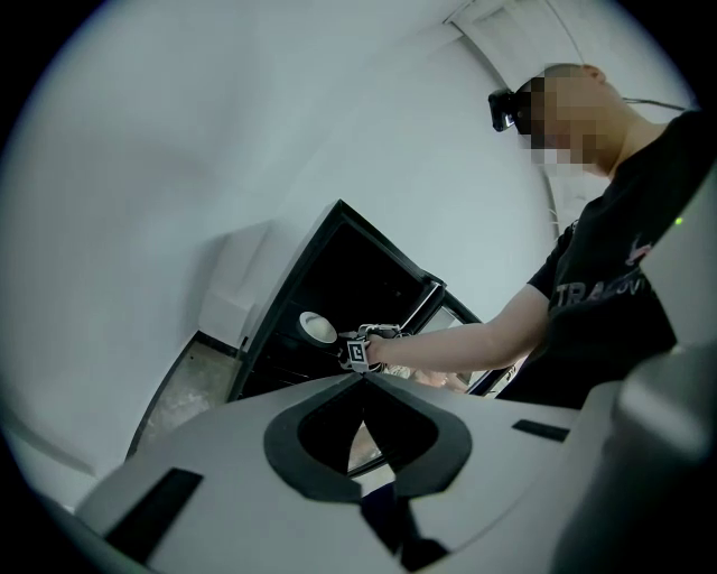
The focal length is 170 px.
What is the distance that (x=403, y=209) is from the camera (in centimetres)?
87.0

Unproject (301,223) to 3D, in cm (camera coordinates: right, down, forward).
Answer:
(-27.4, -30.0, 74.3)

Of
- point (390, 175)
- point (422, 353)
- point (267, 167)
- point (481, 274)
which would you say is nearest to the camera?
point (422, 353)

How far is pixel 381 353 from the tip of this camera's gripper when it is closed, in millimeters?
286

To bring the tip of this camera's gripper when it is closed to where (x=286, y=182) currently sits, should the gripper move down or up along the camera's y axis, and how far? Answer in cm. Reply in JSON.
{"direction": "up", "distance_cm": 52.9}

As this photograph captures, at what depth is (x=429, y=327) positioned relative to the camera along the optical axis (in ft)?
1.668

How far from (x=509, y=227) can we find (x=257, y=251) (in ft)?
6.169

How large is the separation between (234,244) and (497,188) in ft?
5.918

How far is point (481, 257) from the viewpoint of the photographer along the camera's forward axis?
114.7 centimetres

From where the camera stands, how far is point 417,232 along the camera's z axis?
3.075 ft

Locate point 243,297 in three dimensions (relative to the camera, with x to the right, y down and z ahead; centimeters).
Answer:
(-58.4, 5.2, 75.0)

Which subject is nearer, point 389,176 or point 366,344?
point 366,344

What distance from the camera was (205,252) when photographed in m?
0.620

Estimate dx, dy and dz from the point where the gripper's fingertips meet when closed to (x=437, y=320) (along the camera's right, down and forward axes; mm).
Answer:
(235, 50, 391)

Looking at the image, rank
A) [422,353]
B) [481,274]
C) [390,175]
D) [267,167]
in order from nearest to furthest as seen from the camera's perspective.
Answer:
[422,353] < [267,167] < [390,175] < [481,274]

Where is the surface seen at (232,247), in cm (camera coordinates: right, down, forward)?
(-58.9, -18.6, 66.2)

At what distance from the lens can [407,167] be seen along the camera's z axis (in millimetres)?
798

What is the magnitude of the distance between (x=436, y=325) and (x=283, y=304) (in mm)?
459

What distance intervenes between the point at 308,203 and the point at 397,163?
1.709ft

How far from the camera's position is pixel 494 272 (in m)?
1.250

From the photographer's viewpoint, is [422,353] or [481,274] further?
[481,274]

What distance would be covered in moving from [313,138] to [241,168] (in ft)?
1.157

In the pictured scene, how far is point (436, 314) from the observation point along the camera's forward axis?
0.494 m

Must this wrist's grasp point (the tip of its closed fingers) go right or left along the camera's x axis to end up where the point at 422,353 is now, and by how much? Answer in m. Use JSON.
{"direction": "right", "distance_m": 0.123}

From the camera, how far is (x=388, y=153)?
29.43 inches

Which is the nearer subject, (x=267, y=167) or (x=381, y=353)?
(x=381, y=353)

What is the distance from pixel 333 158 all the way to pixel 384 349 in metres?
0.838
